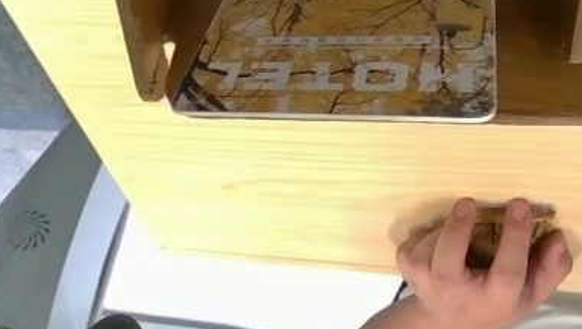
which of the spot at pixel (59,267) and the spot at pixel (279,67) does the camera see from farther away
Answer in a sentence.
That's the spot at pixel (59,267).
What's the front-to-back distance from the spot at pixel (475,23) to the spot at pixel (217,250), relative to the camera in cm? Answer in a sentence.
My estimate is 47.5 cm.
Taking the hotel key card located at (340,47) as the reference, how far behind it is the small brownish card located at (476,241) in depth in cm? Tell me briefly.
Close to 39.1 cm.
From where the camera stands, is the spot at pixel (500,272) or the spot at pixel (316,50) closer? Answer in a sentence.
The spot at pixel (316,50) is nearer.
